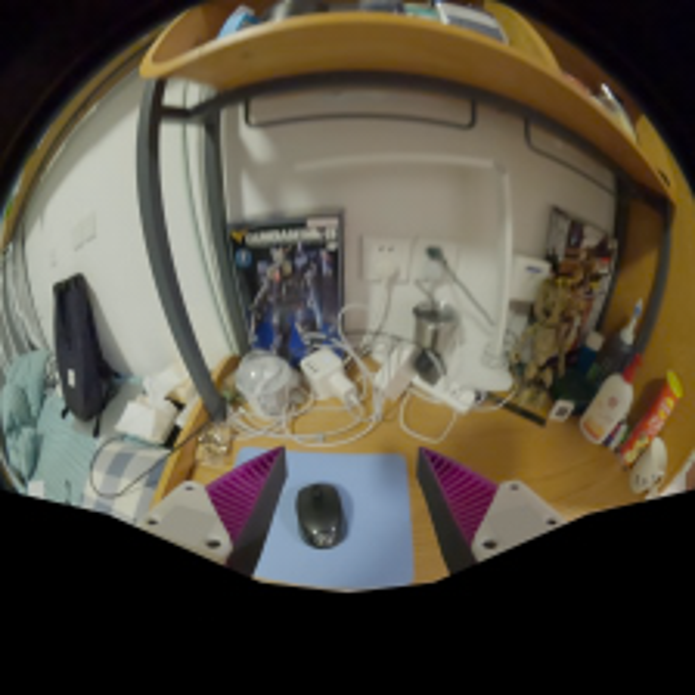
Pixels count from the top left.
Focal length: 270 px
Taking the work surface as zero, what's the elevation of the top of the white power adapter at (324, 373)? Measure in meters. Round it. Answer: It reaches 0.06 meters.
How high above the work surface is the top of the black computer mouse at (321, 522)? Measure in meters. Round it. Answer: It reaches 0.04 meters.
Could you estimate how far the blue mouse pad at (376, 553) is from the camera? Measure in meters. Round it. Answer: I'd say 0.27 meters.
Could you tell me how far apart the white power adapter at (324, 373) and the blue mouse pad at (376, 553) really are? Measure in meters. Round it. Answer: Around 0.30 meters.
